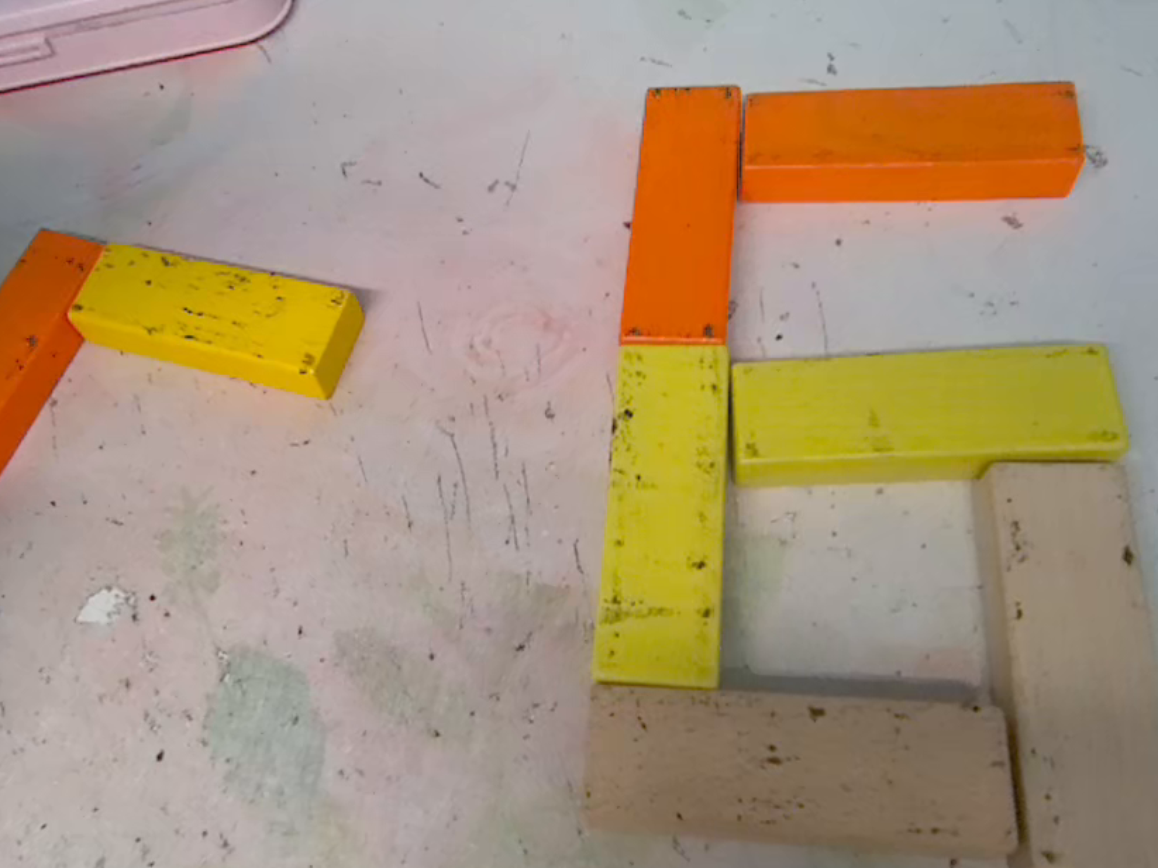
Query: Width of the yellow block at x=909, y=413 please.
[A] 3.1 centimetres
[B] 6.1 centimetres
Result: A
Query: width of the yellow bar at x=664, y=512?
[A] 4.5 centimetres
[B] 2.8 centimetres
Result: B
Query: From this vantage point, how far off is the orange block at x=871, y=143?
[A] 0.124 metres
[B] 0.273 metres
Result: B
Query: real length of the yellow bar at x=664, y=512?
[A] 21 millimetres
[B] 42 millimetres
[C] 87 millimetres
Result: C
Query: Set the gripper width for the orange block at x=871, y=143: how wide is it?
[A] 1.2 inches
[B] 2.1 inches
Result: A
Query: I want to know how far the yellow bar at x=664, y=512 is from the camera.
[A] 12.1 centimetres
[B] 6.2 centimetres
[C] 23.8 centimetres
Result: C
